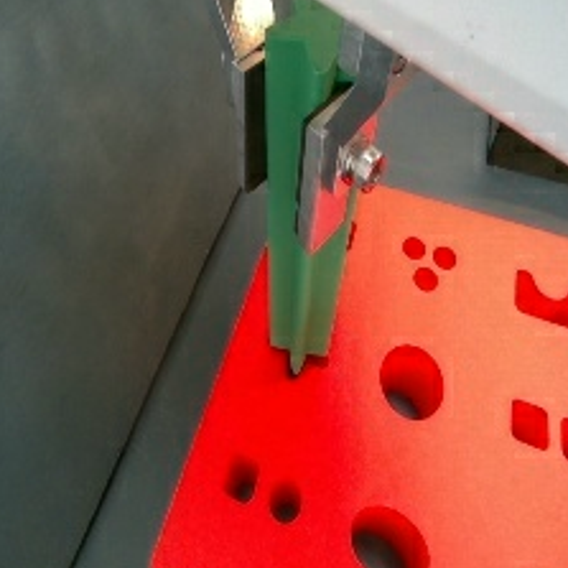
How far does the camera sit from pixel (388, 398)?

10.6 inches

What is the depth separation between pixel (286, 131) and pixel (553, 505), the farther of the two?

3.1 inches

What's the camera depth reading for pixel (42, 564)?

8.9 inches

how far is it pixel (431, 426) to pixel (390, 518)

1.7 inches

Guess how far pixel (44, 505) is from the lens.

9.0 inches

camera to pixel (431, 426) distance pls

8.7 inches

